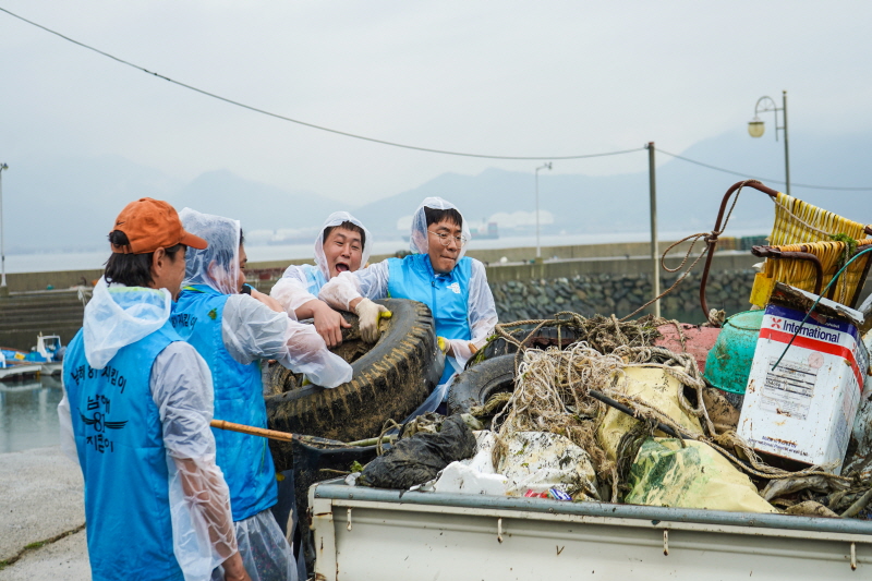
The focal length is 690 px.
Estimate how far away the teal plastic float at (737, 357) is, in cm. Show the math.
Edges: (744, 311), (724, 391)
True size ~ 33.7 cm
Size in the image = sqrt((744 - 724)**2 + (391 - 311)**2) = 82 px
Depth = focal length * true size / size in the image = 690 * 33.7 / 82 = 283.6 cm
